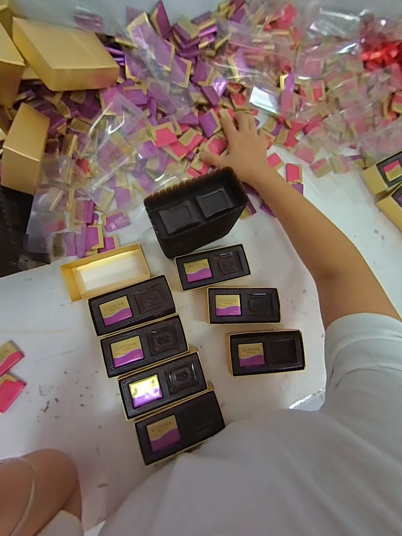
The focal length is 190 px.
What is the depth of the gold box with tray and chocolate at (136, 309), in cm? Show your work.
Edges: (91, 318), (171, 292)
Actual size ≈ 12.8 cm
Apparent size = √((171 - 91)² + (318 - 292)²) = 84 px
Depth = focal length · actual size / apparent size = 190 · 12.8 / 84 = 29.0 cm
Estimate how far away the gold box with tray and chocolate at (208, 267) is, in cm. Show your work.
Edges: (178, 275), (246, 258)
Actual size ≈ 11.7 cm
Apparent size = √((246 - 178)² + (275 - 258)²) = 70 px
Depth = focal length · actual size / apparent size = 190 · 11.7 / 70 = 31.8 cm
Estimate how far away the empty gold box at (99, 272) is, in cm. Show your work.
Edges: (65, 285), (145, 259)
Actual size ≈ 13.0 cm
Apparent size = √((145 - 65)² + (285 - 259)²) = 84 px
Depth = focal length · actual size / apparent size = 190 · 13.0 / 84 = 29.4 cm
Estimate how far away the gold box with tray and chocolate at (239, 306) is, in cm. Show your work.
Edges: (208, 306), (280, 306)
Actual size ≈ 11.7 cm
Apparent size = 280 - 208 = 72 px
Depth = focal length · actual size / apparent size = 190 · 11.7 / 72 = 30.9 cm
